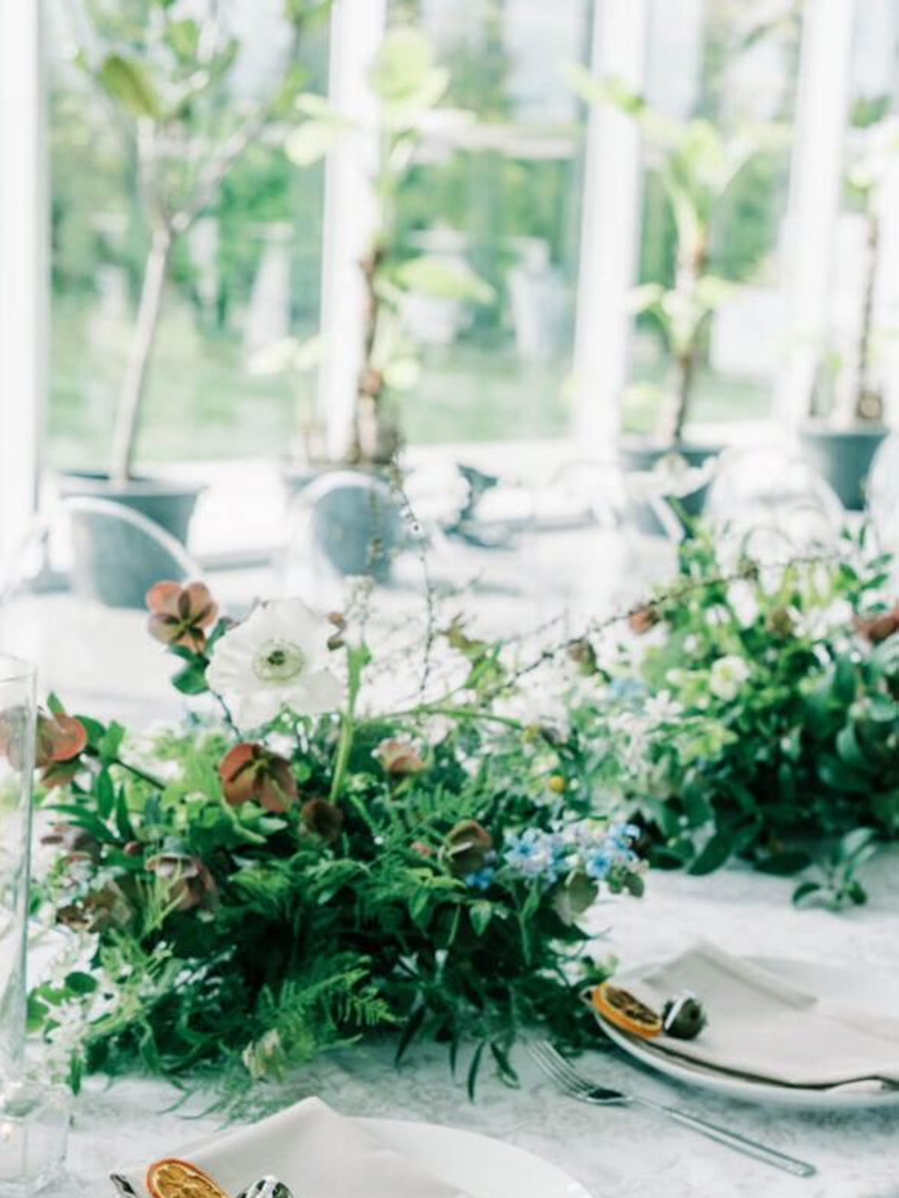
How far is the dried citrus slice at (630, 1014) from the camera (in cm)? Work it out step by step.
Endpoints: (593, 988), (659, 1035)
True size ~ 5.8 cm
Size in pixels = sqrt((659 - 593)**2 + (1035 - 988)**2) = 81 px
Focal length ~ 1780 px
Distance from the camera = focal length * true size / size in pixels = 1780 * 5.8 / 81 = 127.5 cm
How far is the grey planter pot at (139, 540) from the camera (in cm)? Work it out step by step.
Endpoints: (60, 489), (202, 488)
True size ~ 16.8 cm
Size in pixels = sqrt((202 - 60)**2 + (489 - 488)**2) = 142 px
Distance from the camera = focal length * true size / size in pixels = 1780 * 16.8 / 142 = 210.6 cm
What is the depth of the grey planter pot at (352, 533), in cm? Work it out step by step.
Endpoints: (345, 469), (345, 581)
True size ~ 15.3 cm
Size in pixels = 581 - 469 = 112 px
Distance from the camera = focal length * true size / size in pixels = 1780 * 15.3 / 112 = 243.2 cm
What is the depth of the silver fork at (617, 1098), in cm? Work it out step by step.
Endpoints: (526, 1045), (812, 1177)
True size ~ 21.1 cm
Size in pixels = sqrt((812 - 526)**2 + (1177 - 1045)**2) = 315 px
Distance from the camera = focal length * true size / size in pixels = 1780 * 21.1 / 315 = 119.2 cm
